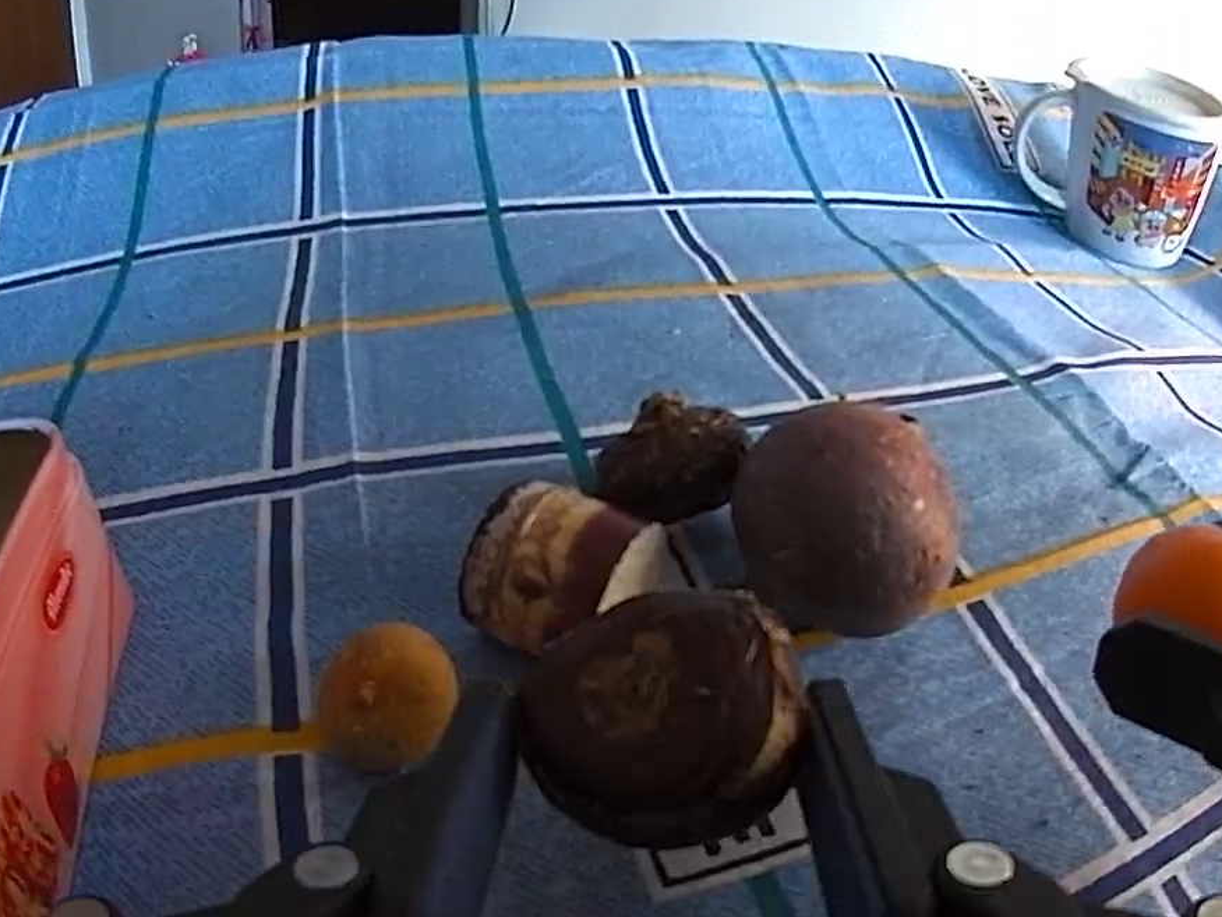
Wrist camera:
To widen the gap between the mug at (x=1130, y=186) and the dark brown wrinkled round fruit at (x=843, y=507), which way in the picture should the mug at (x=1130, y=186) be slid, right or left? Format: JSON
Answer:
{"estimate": "right"}
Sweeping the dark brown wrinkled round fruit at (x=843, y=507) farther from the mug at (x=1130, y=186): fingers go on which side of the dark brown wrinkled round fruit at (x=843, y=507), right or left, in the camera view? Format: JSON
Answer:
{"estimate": "right"}
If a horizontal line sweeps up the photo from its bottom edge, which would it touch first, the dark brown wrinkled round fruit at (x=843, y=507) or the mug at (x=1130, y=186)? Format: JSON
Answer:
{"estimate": "the dark brown wrinkled round fruit"}
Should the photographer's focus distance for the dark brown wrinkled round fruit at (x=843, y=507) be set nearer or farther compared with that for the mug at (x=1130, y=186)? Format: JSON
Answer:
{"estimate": "nearer"}
